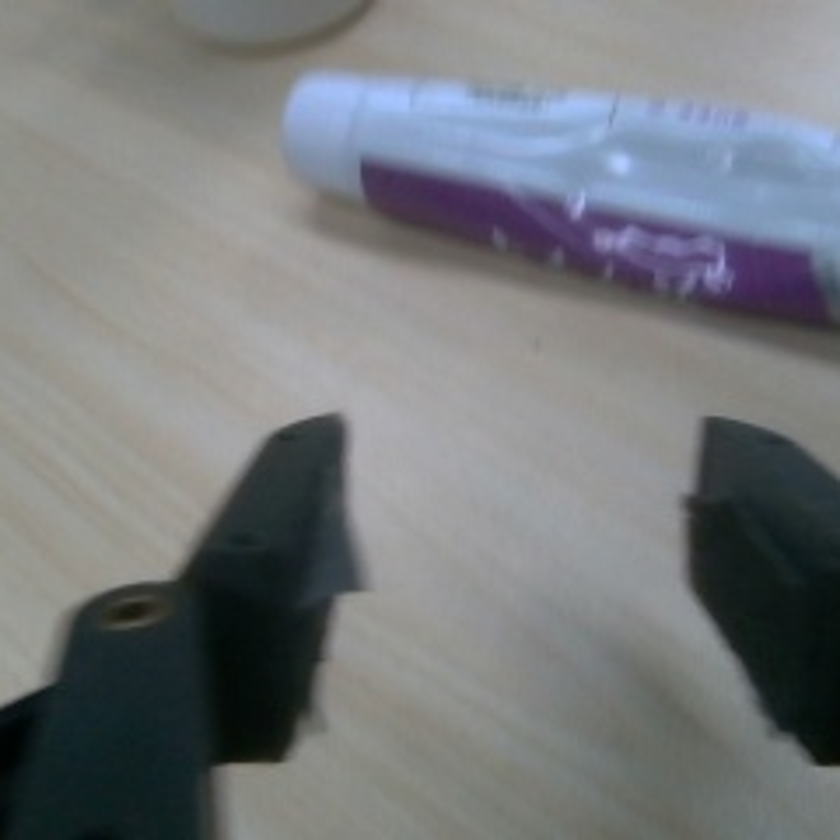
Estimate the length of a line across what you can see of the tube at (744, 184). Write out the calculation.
Physical span ≈ 3.8 cm
Opposite edges: (723, 305), (758, 112)
Apparent span = √((758 - 723)² + (305 - 112)²) = 196 px
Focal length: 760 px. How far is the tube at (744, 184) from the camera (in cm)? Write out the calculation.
Distance = focal length · physical span / apparent span = 760 · 3.8 / 196 = 14.7 cm
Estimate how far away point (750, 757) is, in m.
0.12
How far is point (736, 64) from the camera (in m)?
0.21
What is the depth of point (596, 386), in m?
0.16
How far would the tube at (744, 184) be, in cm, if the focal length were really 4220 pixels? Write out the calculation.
Distance = focal length · physical span / apparent span = 4220 · 3.8 / 196 = 81.8 cm
